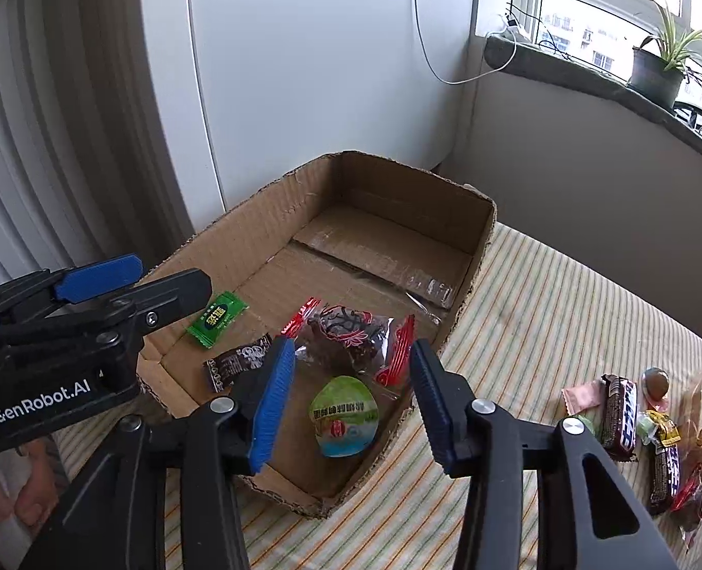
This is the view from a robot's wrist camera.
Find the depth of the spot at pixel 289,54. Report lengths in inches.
9.0 inches.
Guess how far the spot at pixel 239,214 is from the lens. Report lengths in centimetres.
22.5 centimetres.
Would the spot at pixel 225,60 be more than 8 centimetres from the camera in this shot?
Yes.
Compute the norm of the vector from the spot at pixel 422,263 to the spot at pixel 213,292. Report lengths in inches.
6.8 inches.
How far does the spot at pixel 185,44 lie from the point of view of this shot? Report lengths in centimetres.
14.7 centimetres.
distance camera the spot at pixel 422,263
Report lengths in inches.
10.5 inches.
